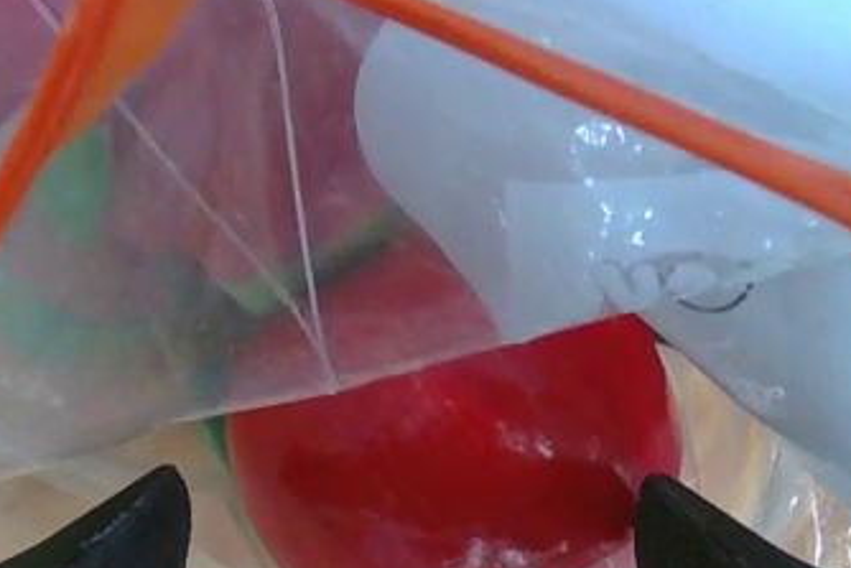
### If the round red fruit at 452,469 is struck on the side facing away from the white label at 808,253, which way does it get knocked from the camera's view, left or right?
Right

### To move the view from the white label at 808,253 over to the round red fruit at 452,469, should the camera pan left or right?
Left

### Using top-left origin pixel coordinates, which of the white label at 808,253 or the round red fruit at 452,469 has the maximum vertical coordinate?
The round red fruit

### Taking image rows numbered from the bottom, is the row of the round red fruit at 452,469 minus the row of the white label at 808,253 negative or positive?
Negative

